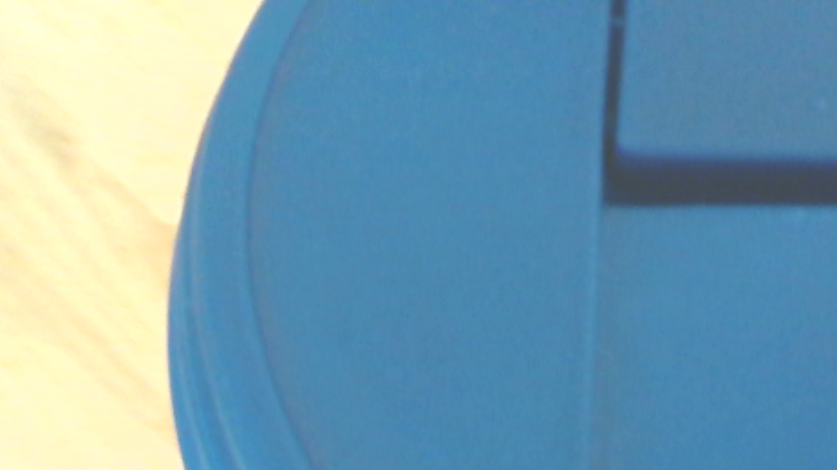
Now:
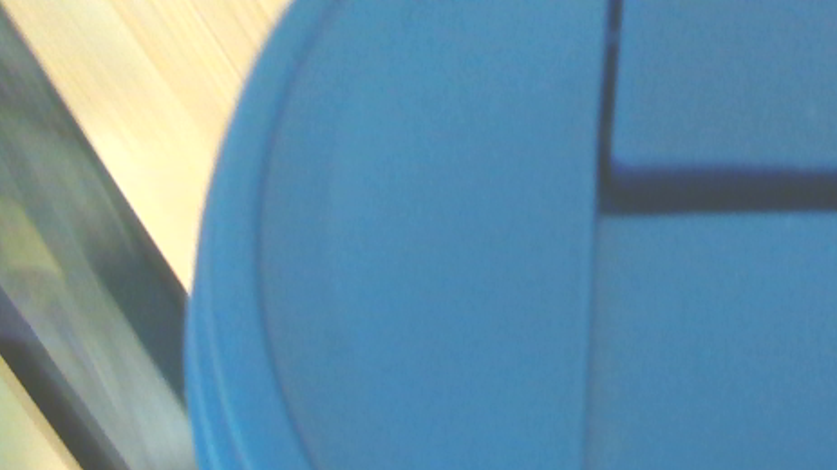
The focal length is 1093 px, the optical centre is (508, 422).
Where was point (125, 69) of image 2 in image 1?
out of view
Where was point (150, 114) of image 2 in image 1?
out of view
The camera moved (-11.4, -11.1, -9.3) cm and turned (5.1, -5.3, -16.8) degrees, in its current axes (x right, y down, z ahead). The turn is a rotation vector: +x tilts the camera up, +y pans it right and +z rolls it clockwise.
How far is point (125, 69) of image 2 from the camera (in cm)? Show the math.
Match in image 1: out of view, so can't triangulate
Depth by eye ≈ 43.3 cm
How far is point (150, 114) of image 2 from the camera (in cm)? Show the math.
Match in image 1: out of view, so can't triangulate
Depth by eye ≈ 43.6 cm
